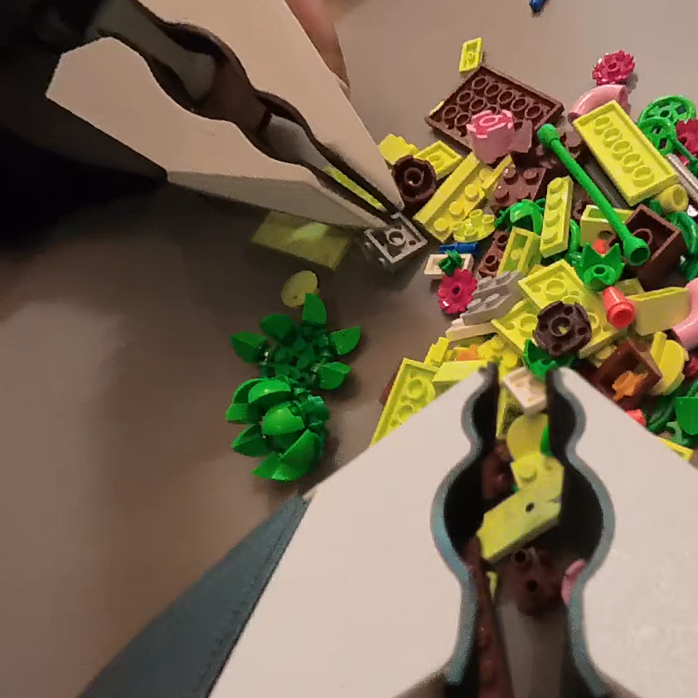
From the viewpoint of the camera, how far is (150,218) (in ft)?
1.153

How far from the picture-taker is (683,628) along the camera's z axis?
0.065 metres

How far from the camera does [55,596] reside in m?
0.260

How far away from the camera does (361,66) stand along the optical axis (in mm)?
322

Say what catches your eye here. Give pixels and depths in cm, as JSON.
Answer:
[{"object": "small white tile", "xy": [525, 393], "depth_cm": 17.8}]

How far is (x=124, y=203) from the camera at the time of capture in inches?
14.55

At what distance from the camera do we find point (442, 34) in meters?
0.302
